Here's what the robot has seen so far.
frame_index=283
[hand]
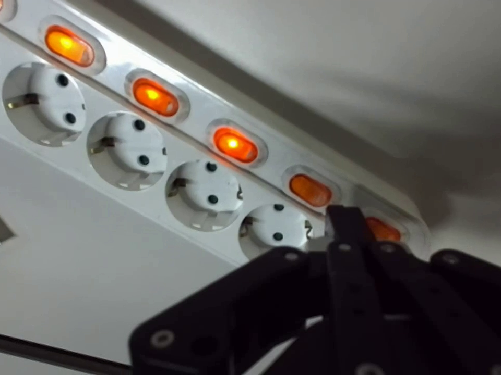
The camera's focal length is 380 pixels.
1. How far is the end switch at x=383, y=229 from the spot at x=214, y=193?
0.089 m.
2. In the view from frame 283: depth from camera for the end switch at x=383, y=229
0.183 m.
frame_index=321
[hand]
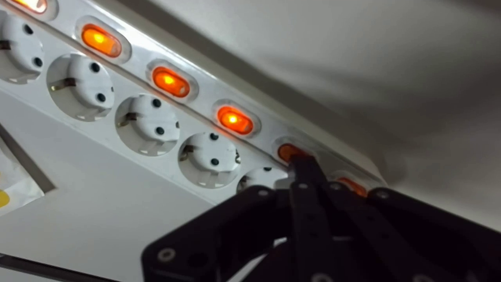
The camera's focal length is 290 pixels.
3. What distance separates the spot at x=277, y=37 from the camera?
0.179 m.
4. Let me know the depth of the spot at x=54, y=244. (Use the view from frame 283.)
0.268 m.
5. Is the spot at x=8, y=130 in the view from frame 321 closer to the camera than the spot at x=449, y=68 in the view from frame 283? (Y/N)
N.
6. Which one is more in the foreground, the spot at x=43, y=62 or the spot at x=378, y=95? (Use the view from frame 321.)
The spot at x=43, y=62.
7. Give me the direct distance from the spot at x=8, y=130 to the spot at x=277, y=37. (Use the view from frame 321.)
0.220 m.
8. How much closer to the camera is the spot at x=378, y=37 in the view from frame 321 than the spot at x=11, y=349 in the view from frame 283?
0.143 m.
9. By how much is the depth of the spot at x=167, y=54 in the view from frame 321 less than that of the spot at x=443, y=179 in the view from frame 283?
0.053 m.
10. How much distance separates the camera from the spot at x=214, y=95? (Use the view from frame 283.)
0.170 m.
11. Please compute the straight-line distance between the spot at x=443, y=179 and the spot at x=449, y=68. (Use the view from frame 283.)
0.060 m.
